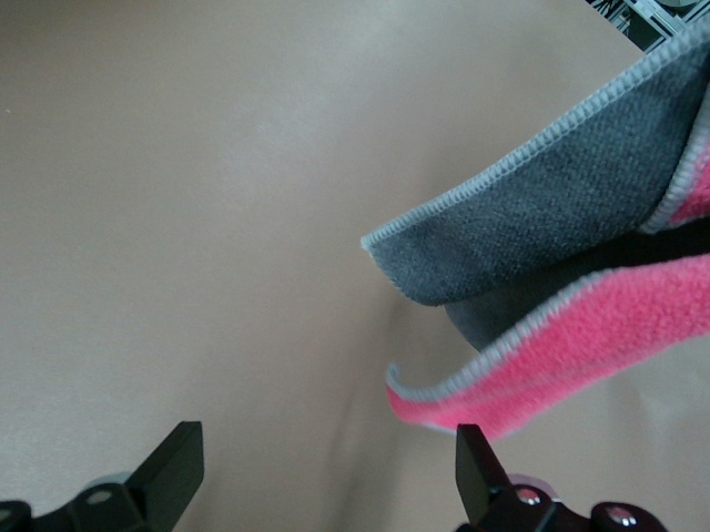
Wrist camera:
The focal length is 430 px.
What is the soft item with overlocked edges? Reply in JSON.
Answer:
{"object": "cloth"}
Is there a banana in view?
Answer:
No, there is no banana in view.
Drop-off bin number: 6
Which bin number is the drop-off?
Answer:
Bin 6
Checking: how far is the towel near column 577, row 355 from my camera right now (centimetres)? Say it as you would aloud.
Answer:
sixteen centimetres
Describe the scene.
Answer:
A folded cloth, grey-blue on one side and pink on the other, hangs in from the right over a plain, slightly shiny beige surface. Two black gripper fingers reach in from the bottom edge. A bit of metallic structure shows in the top right corner.
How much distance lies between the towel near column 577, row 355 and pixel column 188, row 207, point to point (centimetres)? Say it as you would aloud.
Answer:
thirty-one centimetres
